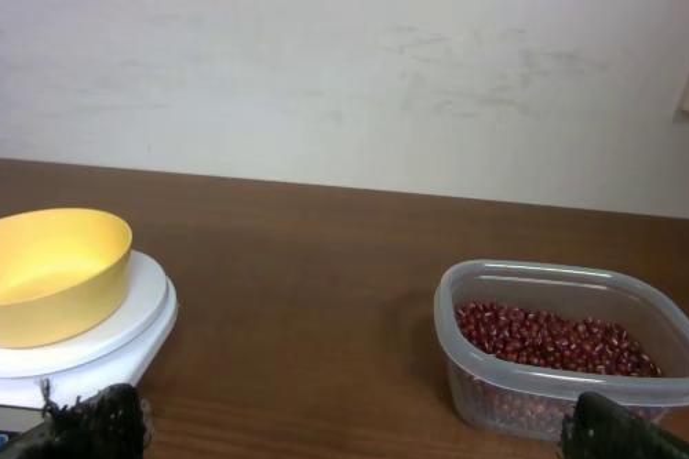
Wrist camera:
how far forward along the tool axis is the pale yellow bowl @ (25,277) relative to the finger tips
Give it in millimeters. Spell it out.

two hundred nineteen millimetres

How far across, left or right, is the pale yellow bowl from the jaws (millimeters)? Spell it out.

two hundred fifty-three millimetres left

